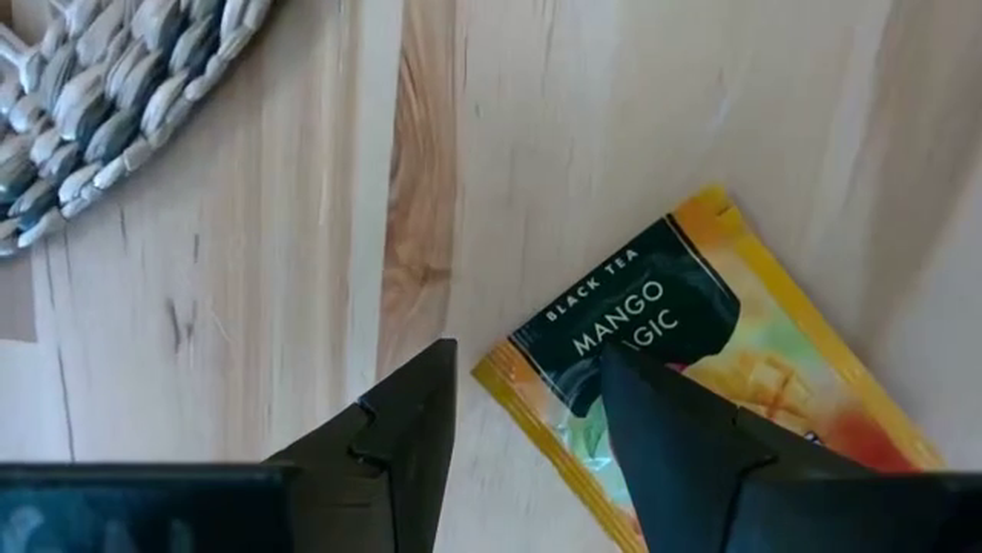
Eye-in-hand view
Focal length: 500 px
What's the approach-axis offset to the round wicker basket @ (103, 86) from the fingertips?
0.8 cm
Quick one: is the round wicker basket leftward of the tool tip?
Yes
